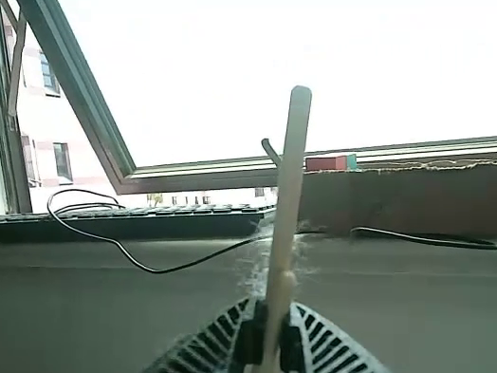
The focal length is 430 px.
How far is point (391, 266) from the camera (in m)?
0.350
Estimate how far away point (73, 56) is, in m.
0.635
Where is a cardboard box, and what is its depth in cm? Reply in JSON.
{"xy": [472, 198], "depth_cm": 30.9}
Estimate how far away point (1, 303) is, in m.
0.541
